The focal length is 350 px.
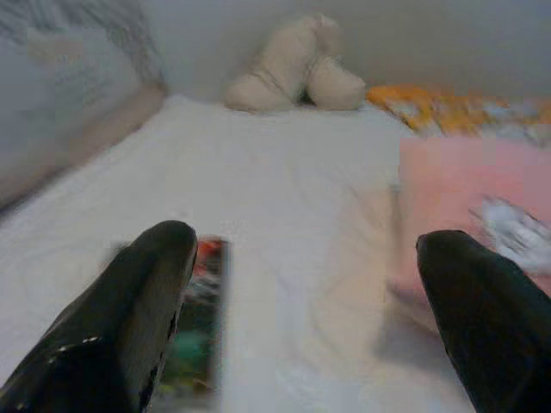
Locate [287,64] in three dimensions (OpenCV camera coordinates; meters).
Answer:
(0.027, -0.421, 1.047)

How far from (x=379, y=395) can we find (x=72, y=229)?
0.42m

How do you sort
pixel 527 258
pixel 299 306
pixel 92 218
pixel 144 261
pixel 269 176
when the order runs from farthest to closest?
pixel 269 176 → pixel 92 218 → pixel 299 306 → pixel 527 258 → pixel 144 261

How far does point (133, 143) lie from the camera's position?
805 mm

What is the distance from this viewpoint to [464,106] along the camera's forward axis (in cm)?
115.8

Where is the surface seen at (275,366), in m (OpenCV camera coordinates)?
(-0.002, 0.138, 0.305)

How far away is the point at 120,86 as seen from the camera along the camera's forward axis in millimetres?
881

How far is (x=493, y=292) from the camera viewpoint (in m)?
0.07

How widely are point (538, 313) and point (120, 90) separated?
97.8 centimetres

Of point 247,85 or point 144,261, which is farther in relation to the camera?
point 247,85

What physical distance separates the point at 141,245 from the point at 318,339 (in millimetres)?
291

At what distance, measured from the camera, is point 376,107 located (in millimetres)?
1153

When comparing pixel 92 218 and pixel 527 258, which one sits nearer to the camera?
pixel 527 258

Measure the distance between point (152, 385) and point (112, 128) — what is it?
865 millimetres

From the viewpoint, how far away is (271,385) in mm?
289

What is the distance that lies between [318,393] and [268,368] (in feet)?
0.15

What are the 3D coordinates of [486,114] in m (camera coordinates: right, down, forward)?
(0.641, -0.285, 1.079)

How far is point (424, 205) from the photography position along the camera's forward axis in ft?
1.24

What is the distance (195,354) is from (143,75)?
3.032 feet

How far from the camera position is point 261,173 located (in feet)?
2.18

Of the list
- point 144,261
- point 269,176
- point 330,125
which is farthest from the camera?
point 330,125

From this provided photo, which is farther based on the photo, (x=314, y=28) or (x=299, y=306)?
(x=314, y=28)

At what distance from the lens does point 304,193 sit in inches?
23.47
